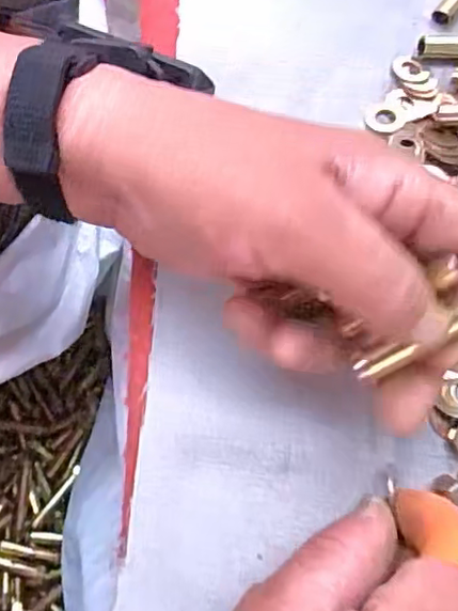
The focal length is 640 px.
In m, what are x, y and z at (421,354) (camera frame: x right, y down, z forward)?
(0.056, 0.012, 0.213)

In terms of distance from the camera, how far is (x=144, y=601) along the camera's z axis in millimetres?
249

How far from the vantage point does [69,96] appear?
0.638ft

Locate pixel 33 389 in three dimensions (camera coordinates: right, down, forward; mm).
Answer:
(-172, 71, 564)

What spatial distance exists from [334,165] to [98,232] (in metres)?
0.326

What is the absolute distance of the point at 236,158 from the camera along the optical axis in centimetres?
18.1

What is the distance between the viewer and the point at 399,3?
0.977 ft

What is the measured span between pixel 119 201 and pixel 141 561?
0.439 feet

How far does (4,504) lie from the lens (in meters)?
0.525

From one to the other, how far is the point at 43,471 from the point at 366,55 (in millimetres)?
411

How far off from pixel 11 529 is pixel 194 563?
0.321 m

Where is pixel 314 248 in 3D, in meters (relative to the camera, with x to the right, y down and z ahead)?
(0.022, -0.017, 0.179)

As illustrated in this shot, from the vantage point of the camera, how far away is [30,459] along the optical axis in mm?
541

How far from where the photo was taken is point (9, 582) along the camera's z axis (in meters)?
0.515

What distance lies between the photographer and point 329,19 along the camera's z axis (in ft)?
0.948

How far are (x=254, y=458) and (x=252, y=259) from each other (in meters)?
0.098

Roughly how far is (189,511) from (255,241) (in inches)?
4.70

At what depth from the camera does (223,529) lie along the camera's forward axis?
0.834ft
